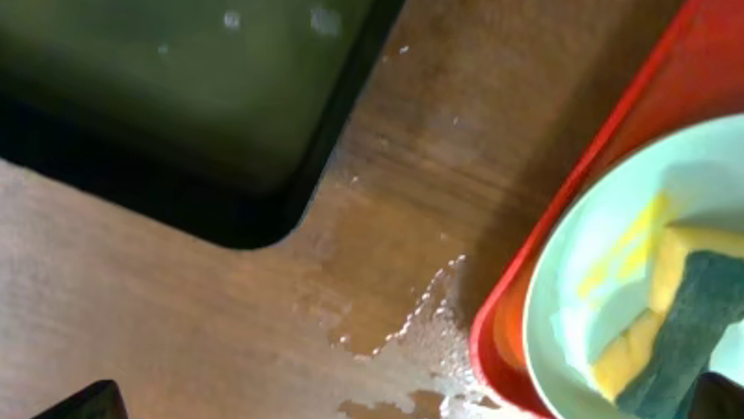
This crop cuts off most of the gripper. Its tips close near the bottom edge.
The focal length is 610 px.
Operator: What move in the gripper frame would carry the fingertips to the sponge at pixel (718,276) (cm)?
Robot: 13.2cm to the right / 7.2cm down / 14.7cm forward.
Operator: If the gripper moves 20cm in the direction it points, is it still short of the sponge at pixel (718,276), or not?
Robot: No.
